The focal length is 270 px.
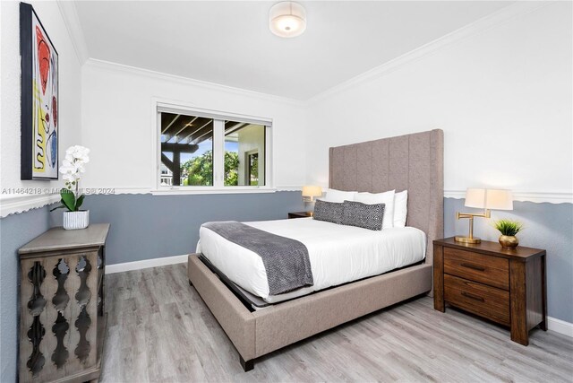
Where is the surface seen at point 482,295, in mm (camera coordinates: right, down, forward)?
(1596, 847, 2197)

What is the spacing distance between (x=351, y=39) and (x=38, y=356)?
3.56 m

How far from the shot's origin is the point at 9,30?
132 cm

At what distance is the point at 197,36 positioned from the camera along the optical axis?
111 inches

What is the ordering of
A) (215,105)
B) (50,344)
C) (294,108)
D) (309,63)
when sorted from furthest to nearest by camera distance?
(294,108), (215,105), (309,63), (50,344)

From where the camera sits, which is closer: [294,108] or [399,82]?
[399,82]

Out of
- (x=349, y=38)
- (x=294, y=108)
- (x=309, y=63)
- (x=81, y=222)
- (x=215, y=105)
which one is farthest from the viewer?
(x=294, y=108)

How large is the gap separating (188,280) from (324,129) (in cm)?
313

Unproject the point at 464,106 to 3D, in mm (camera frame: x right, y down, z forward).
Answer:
(1797, -860, 2723)

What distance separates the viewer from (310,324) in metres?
1.92

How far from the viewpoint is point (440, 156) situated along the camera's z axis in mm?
2852

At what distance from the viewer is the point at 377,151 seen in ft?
11.5

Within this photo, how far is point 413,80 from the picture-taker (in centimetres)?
319

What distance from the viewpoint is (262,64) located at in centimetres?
346

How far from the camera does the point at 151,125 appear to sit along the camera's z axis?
146 inches

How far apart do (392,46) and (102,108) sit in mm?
3591

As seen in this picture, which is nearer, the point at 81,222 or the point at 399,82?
the point at 81,222

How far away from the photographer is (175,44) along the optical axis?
9.72ft

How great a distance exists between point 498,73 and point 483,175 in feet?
3.06

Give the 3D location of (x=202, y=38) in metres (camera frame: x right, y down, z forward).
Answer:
(-0.88, -1.62, 2.84)

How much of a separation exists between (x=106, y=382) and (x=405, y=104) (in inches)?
146

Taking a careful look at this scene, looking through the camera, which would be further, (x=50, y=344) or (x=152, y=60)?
(x=152, y=60)

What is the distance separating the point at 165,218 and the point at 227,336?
2.31 meters
